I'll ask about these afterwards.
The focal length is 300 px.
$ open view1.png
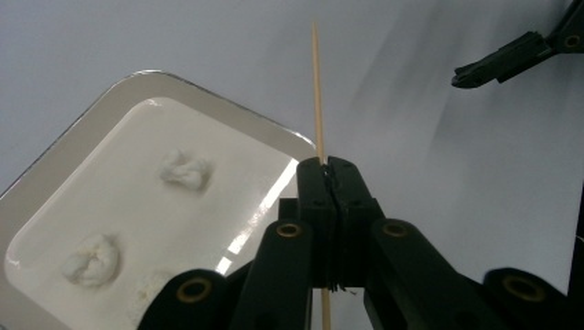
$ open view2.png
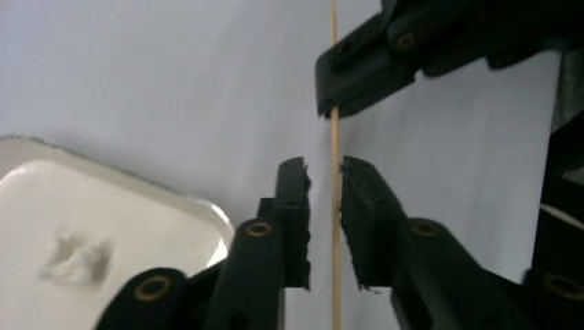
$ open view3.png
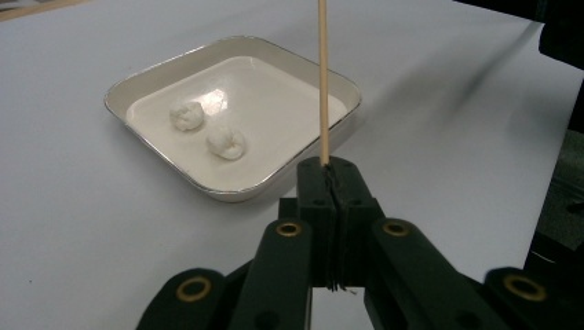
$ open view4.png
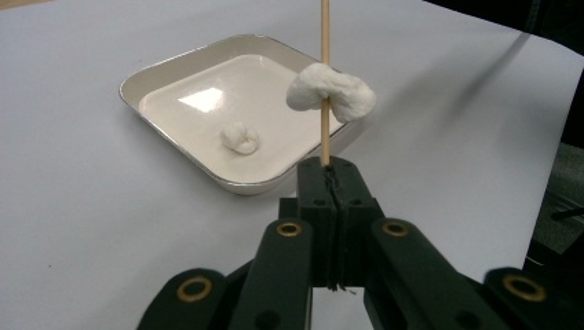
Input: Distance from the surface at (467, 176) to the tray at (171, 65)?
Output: 245 millimetres
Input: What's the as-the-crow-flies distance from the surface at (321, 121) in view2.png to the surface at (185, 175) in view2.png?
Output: 80 millimetres
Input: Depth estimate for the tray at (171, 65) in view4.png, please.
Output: 246 millimetres
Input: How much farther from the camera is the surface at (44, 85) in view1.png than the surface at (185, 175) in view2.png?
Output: 49 millimetres
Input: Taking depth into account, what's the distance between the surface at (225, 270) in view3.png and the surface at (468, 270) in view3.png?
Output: 127 millimetres
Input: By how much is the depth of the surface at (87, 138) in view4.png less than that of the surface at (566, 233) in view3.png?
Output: 719 millimetres
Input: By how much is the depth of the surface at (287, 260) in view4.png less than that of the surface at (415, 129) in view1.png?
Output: 131 millimetres
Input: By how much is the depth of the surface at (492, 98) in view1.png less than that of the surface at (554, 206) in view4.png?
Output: 857 millimetres
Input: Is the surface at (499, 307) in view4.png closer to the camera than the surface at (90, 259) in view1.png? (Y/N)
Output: Y
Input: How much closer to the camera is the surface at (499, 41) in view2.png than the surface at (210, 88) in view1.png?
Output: 112 millimetres
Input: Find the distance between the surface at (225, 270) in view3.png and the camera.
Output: 151 millimetres
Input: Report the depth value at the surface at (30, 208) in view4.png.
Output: 164 millimetres
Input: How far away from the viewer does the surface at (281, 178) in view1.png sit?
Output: 178 millimetres
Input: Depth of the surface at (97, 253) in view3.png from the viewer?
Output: 153 millimetres
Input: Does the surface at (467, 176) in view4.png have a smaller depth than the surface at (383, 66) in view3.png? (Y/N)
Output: Y
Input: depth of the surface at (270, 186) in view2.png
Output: 158 millimetres
